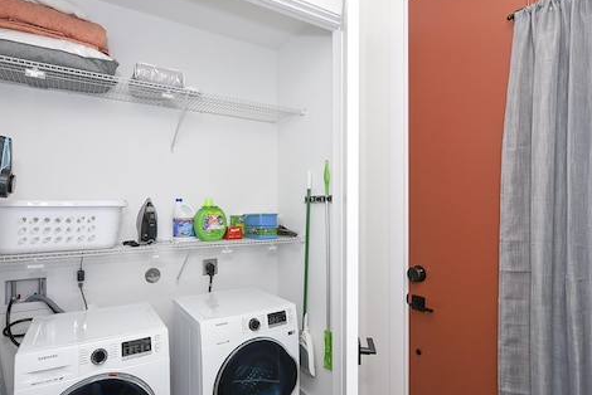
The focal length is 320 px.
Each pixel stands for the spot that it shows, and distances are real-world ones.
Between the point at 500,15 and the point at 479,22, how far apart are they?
78 mm

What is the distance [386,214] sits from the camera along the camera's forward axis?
169 centimetres

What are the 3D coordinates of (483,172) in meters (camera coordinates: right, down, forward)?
(0.74, -0.09, 1.31)

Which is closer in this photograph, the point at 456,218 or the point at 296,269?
the point at 456,218

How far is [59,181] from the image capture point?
5.65 ft

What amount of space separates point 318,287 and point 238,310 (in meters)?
0.58

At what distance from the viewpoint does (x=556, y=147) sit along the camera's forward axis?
1111 mm

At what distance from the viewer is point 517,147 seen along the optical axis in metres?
1.19

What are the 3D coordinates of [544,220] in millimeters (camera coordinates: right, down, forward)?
(828, 82, 1102)

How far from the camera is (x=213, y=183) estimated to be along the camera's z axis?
2.24 metres

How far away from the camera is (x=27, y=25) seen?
139cm

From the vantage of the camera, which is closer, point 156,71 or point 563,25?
point 563,25

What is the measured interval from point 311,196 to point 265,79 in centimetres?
104

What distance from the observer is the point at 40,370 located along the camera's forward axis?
1.15m

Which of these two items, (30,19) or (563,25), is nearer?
(563,25)

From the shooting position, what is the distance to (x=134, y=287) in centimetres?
190

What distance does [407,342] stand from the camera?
155cm

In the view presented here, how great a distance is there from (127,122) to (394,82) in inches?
62.1

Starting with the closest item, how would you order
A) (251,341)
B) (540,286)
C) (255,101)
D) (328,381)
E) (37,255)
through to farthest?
(540,286) < (37,255) < (251,341) < (328,381) < (255,101)

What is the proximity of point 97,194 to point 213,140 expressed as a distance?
0.82 metres

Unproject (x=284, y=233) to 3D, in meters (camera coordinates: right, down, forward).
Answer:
(-0.09, 0.26, 2.24)

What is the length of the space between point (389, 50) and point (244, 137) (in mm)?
1146

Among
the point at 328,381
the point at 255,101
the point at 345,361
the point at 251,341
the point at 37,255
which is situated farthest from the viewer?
the point at 255,101
